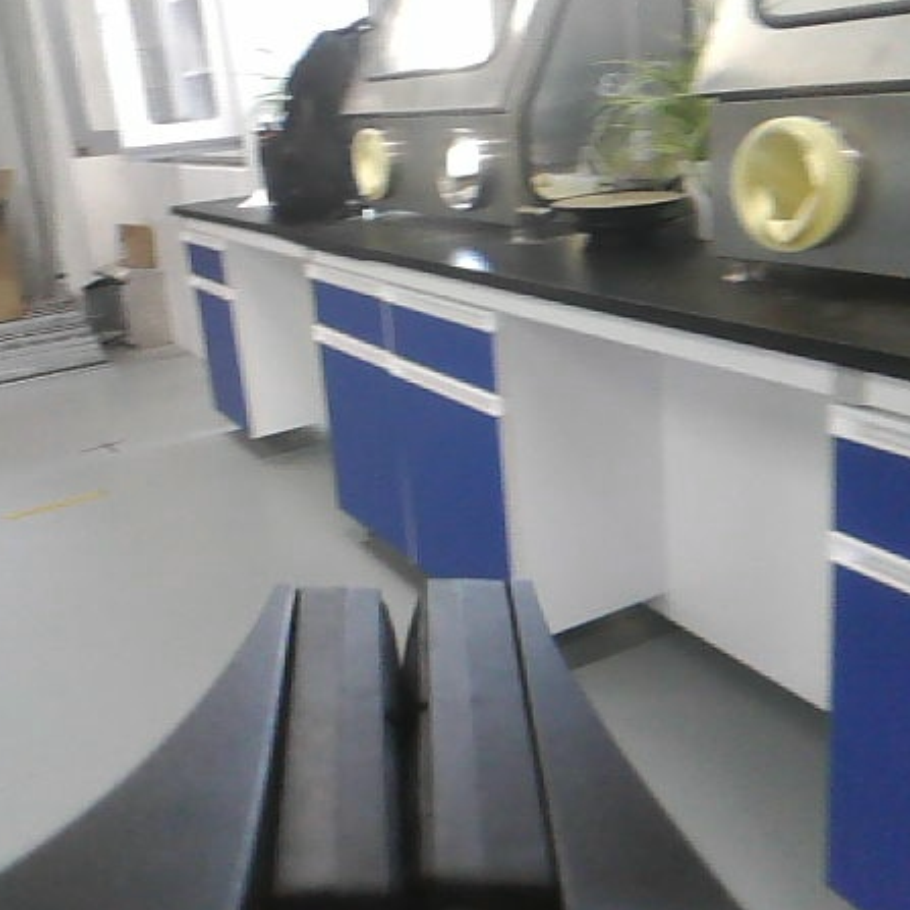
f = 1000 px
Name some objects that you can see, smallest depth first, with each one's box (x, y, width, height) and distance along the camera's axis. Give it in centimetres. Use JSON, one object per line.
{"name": "green potted plant", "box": [588, 45, 122, 187], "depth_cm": 178.8}
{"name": "blue cabinet", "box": [314, 281, 195, 297], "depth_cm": 195.8}
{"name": "black backpack", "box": [259, 20, 109, 204], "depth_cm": 233.7}
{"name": "blue cabinet", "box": [193, 283, 55, 147], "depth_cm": 308.0}

